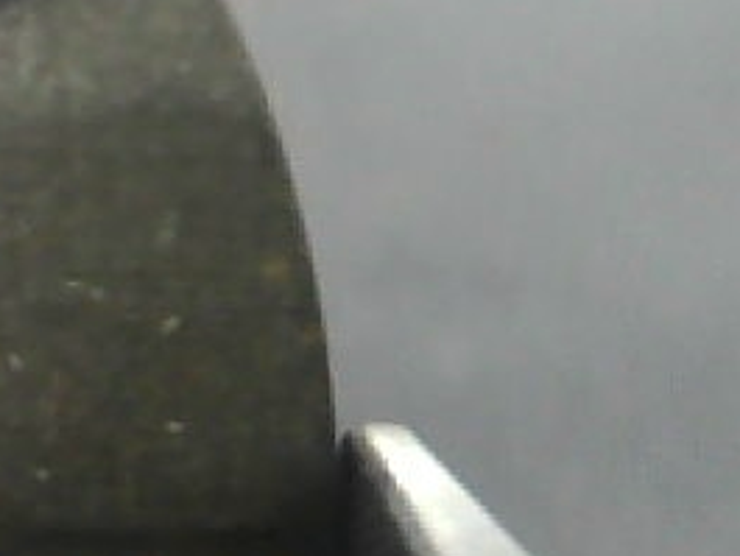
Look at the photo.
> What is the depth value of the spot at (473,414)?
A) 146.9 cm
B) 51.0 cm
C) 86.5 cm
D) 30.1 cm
B)
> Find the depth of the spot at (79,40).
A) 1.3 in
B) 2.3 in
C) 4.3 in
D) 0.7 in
C)
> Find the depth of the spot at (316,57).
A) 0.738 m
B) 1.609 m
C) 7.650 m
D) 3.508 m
A)
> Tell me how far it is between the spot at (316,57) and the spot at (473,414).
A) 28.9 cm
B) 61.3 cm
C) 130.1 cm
A)
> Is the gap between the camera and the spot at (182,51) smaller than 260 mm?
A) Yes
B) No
A)
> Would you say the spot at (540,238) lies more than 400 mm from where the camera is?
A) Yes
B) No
A)
